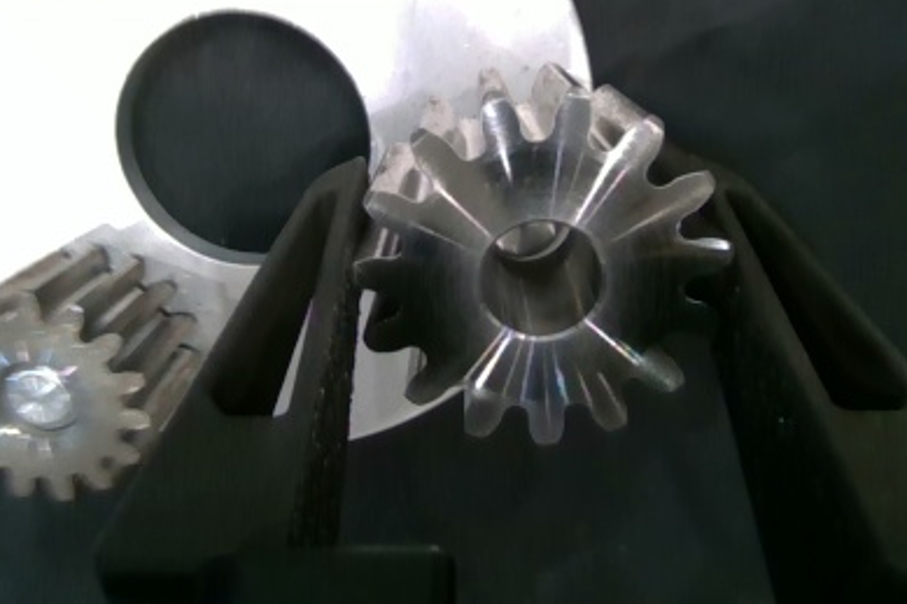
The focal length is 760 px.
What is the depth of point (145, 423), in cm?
13.6
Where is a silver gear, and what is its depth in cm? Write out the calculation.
Position in the image: (61, 360)
Opposite edges: (9, 281), (115, 473)
Size in pixels = √((115 - 9)² + (473 - 281)²) = 219 px
Actual size ≈ 4.0 cm
Depth = focal length · actual size / size in pixels = 760 · 4.0 / 219 = 13.9 cm
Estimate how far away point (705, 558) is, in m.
0.181
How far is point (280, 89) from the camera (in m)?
0.150
